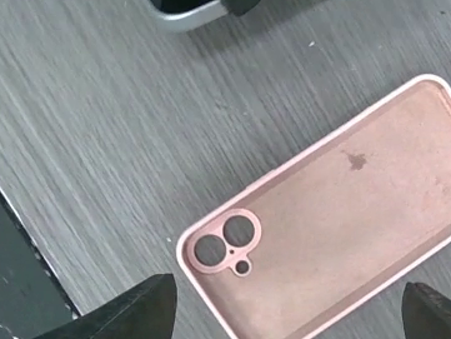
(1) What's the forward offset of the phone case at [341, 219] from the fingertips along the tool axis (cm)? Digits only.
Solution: 8.8
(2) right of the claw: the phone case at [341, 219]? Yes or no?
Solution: Yes.
